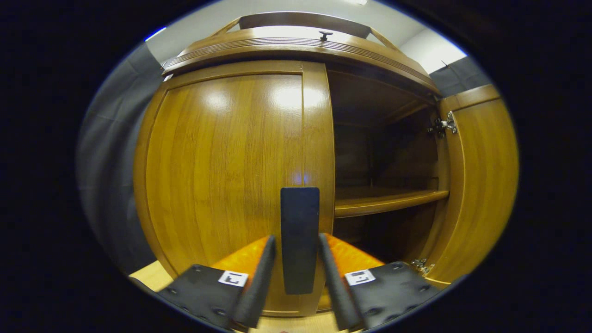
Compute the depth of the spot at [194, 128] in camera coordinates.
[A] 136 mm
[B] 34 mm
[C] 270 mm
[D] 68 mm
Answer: A
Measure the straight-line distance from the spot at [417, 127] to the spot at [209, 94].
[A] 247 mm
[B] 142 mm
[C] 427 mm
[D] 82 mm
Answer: C
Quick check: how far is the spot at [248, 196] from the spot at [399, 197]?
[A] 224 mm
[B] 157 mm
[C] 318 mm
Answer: A
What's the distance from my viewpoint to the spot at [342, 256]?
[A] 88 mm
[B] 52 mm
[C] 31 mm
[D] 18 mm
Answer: A
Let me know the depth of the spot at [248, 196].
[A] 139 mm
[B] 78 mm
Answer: A
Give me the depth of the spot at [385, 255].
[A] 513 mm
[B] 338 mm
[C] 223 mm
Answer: B
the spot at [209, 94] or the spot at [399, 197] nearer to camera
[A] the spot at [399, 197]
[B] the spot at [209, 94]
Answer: B
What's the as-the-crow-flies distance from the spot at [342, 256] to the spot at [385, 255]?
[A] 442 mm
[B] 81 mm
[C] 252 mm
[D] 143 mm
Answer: A
